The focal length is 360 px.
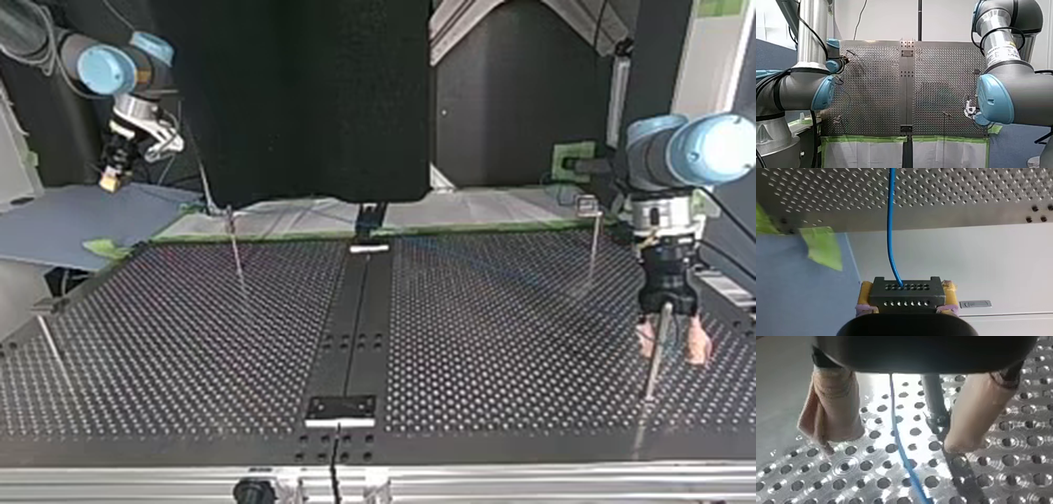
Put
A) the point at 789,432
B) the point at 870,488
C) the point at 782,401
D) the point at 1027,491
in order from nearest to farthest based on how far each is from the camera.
the point at 1027,491
the point at 870,488
the point at 789,432
the point at 782,401

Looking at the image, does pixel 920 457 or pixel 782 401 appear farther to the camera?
pixel 782 401

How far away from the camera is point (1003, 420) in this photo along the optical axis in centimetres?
22.7

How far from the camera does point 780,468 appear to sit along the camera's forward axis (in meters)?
0.237

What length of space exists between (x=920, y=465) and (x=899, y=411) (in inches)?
2.24

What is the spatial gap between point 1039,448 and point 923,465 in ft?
0.213

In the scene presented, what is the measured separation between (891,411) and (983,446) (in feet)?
0.247

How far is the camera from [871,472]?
0.217 metres

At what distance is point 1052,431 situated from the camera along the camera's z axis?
0.698 feet

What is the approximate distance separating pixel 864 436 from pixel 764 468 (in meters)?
0.070

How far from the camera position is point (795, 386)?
168.7 centimetres

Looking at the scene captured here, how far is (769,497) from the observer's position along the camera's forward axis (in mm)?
219

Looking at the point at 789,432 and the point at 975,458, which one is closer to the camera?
the point at 975,458

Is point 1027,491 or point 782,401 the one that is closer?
point 1027,491

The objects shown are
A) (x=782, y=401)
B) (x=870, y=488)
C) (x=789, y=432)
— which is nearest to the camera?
(x=870, y=488)

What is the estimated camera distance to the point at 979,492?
0.191 meters

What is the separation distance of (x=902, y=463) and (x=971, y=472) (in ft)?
0.138

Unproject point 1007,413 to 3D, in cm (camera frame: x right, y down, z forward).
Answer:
(6.5, -0.4, 23.2)

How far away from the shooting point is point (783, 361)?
6.317 feet

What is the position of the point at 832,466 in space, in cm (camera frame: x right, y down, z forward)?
(-4.6, 3.0, 22.8)

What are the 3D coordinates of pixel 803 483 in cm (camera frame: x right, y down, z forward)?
(-6.2, 3.9, 22.2)

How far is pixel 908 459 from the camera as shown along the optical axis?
21.9 cm

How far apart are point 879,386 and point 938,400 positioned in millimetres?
73
